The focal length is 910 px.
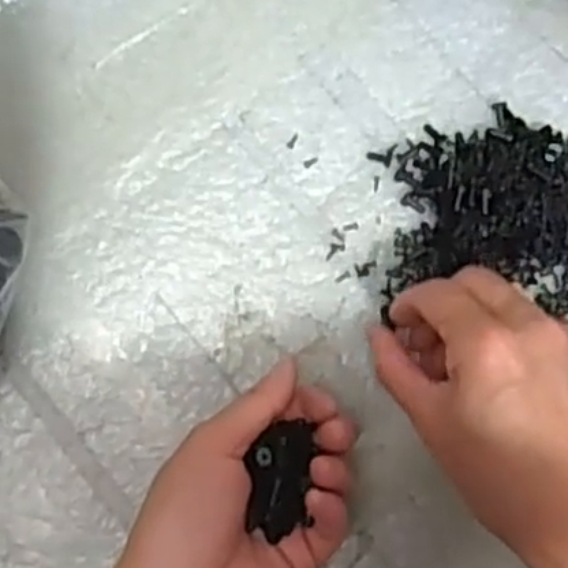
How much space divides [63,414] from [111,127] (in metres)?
0.139

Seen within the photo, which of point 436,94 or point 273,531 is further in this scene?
point 436,94

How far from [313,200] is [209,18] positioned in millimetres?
105

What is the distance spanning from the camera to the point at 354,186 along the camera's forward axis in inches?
17.35

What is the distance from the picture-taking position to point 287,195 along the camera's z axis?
0.440 metres

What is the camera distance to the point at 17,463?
16.55 inches

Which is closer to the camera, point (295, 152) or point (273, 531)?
point (273, 531)

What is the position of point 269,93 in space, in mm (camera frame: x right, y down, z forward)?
(-7, -94, 442)

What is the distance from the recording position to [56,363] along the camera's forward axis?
1.397 ft

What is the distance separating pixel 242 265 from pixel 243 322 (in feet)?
0.090

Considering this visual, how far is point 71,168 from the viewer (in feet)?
1.424

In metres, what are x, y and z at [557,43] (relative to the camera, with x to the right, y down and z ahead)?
(0.135, -0.120, 0.449)

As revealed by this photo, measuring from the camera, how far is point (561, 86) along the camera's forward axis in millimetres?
447

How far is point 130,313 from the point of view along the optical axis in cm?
42.9

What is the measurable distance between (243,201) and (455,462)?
0.155 meters

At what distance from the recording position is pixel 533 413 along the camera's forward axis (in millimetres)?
358

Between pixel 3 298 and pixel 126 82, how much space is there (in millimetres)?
123

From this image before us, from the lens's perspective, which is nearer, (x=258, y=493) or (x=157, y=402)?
(x=258, y=493)

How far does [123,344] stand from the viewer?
1.401 feet

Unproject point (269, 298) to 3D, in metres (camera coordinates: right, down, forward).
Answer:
(-0.007, 0.006, 0.435)

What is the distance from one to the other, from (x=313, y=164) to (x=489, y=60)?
10.2 centimetres
